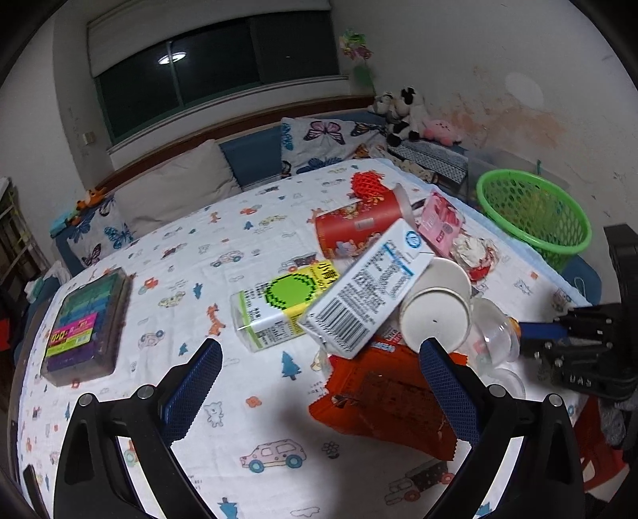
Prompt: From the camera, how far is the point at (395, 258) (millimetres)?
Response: 171 millimetres

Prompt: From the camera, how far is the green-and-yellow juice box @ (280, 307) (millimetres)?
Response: 218 millimetres

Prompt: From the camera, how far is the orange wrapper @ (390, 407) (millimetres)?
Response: 138 millimetres

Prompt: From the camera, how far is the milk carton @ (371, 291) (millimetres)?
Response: 160 millimetres

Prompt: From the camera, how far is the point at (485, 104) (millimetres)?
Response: 761 millimetres

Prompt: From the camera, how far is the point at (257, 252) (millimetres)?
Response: 361 millimetres

